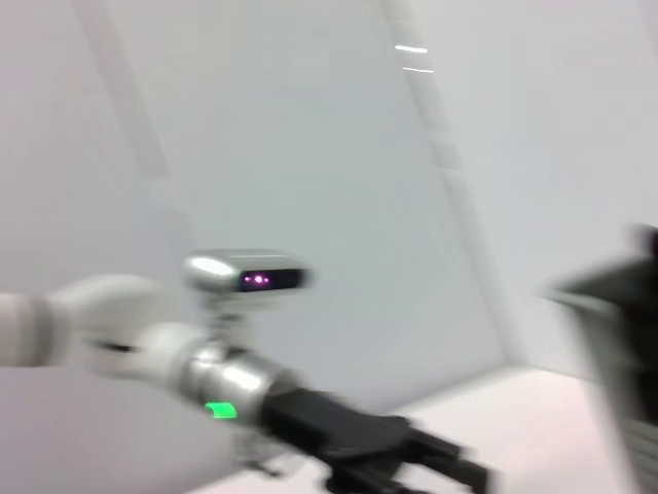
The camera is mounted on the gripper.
What's the camera depth reading for the spot at pixel (349, 269)?
87.5 cm
Say the depth of the spot at pixel (51, 231).
73.4 cm
Need to know if the spot at pixel (414, 363) is further from the camera than the spot at pixel (597, 433). True or false?
True
the spot at pixel (571, 38) or the spot at pixel (497, 319) nearer to camera
The spot at pixel (571, 38)
